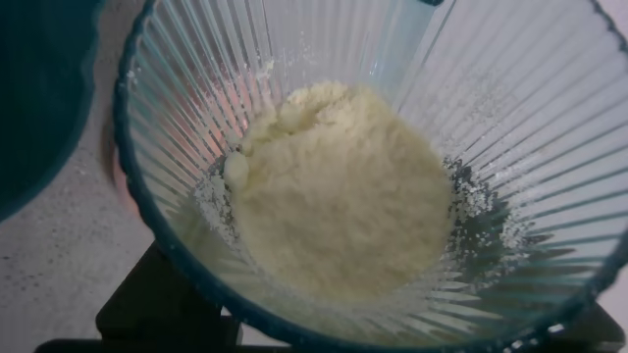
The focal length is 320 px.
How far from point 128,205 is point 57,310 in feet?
0.304

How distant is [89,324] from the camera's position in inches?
10.52

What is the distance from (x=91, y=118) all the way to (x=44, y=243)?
3.69 inches

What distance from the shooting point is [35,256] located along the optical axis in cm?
21.4

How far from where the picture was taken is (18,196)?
12.3 cm

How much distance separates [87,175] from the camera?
0.784ft

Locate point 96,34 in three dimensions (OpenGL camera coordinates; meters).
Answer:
(-0.098, 0.066, -0.143)

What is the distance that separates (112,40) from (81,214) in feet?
0.437

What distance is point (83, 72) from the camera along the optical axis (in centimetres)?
13.9

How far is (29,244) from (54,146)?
0.401 ft

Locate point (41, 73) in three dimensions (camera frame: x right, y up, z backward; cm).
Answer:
(-11.6, 4.6, -13.5)

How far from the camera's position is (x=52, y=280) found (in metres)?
0.228

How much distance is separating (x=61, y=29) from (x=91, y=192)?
146 mm

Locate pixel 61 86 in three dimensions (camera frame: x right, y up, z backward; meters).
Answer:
(-0.108, 0.040, -0.136)

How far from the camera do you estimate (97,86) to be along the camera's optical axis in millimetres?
232

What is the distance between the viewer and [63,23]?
0.450ft

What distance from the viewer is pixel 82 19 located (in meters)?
0.139
